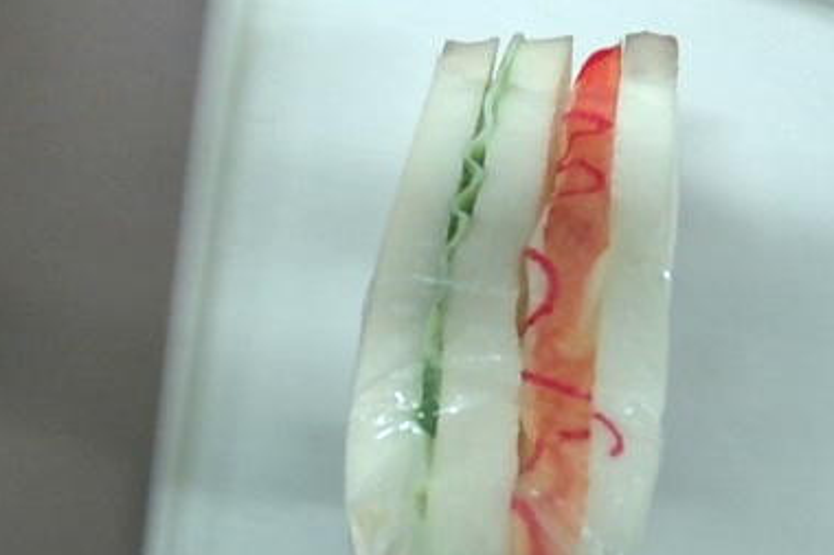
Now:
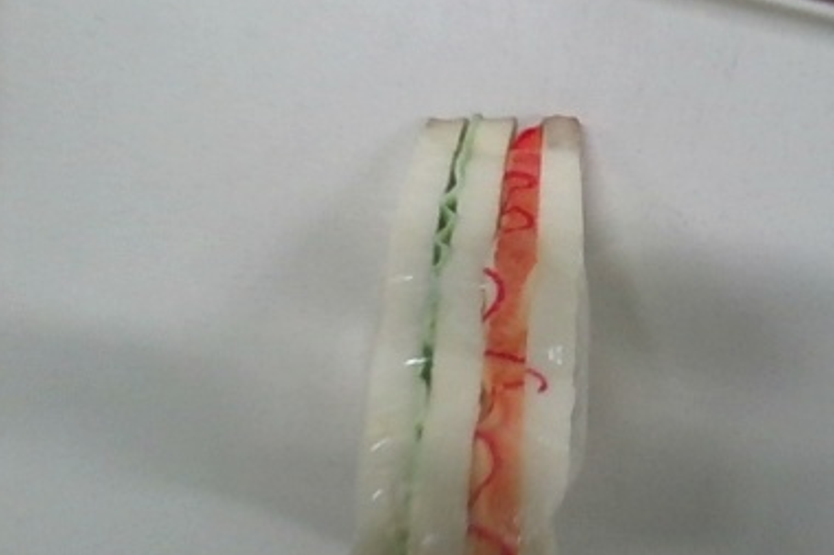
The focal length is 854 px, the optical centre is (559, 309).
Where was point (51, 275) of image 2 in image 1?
[327, 307]
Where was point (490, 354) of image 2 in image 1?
moved
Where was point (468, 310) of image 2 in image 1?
moved
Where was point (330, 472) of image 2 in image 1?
hidden
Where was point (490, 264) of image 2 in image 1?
moved
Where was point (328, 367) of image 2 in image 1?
hidden
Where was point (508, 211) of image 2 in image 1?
moved
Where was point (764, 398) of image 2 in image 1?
out of view
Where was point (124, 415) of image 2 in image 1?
hidden
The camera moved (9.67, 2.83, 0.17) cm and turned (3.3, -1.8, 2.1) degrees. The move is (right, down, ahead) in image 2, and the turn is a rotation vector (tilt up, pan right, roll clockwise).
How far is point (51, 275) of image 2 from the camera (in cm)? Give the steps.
Match in image 1: (327, 307)
Lens distortion: small
Without the rotation = (327, 307) rotated by (-3.3, 1.8, -2.1) degrees = (356, 364)
Parallax in x = 356 - 51 = 305 px
Pixels from centre = 356 - 559 = -203 px
Depth = (focal length × move right - pixels from centre × move ahead) / parallax = (854 × 9.67 - (-203) × 0.17) / 305 = (8258.18 - (-34.51)) / 305 = 8292.69 / 305 = 27.2 cm
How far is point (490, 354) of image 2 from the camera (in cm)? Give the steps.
Match in image 1: it moved, so can't triangulate
Depth ≈ 21.1 cm
